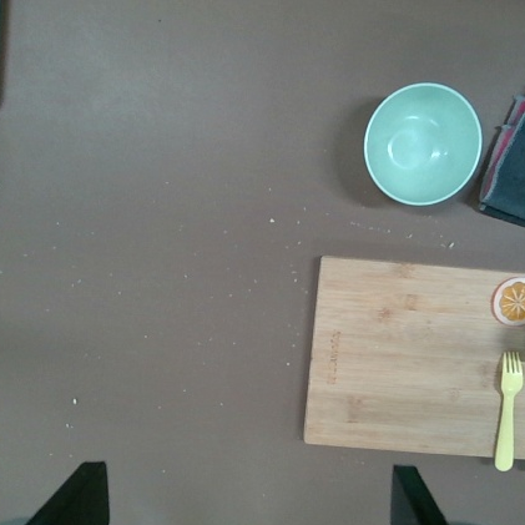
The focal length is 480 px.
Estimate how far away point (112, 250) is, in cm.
57.2
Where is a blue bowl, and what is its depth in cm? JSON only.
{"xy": [423, 142], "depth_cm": 52.4}
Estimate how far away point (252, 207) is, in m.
0.558
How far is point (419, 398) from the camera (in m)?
0.591
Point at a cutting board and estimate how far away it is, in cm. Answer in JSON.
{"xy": [412, 342], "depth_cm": 57.5}
